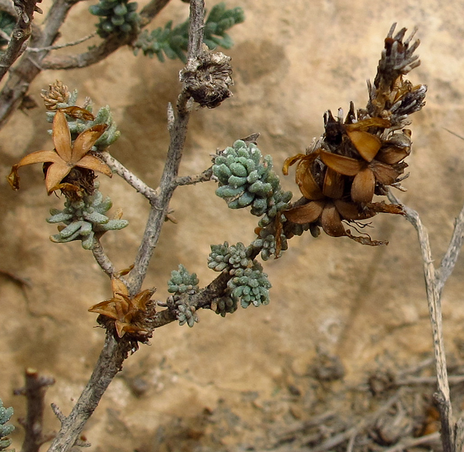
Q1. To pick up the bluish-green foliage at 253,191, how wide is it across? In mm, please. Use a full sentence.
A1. A grasp on the bluish-green foliage at 253,191 requires a jaw opening of about 7 mm.

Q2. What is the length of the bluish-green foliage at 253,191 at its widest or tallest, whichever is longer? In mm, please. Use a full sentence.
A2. From one end to the other, the bluish-green foliage at 253,191 is roughly 15 mm.

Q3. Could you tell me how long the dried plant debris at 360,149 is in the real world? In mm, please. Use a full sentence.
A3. At its longest, the dried plant debris at 360,149 measures roughly 26 mm.

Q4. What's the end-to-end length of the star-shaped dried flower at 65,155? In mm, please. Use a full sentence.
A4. In real life, the star-shaped dried flower at 65,155 is about 15 mm long.

